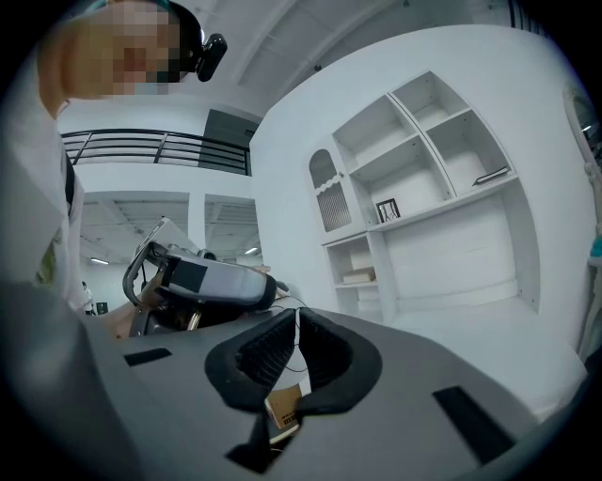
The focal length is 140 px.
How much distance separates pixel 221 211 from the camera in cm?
246.2

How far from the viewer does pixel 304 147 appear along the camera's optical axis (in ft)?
4.31

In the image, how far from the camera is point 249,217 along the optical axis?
3.03 meters

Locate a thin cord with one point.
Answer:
(296, 324)

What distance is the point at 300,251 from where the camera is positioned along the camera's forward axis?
1396mm

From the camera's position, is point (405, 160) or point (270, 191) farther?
point (270, 191)

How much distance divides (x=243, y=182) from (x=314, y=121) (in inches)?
59.93

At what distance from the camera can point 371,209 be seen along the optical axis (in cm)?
76.4

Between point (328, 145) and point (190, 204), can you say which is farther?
point (190, 204)

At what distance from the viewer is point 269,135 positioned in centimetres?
189.2

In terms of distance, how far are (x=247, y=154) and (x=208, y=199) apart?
4.423 ft

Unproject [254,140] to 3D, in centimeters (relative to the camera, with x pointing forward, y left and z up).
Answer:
(234.1, 89.2, 187.3)

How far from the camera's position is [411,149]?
20.62 inches

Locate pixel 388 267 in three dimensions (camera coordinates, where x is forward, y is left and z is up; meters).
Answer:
(0.724, -0.500, -0.168)

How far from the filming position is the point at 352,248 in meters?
0.97

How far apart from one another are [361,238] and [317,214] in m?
0.31

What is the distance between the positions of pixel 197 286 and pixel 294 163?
1588mm

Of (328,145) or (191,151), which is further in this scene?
(191,151)
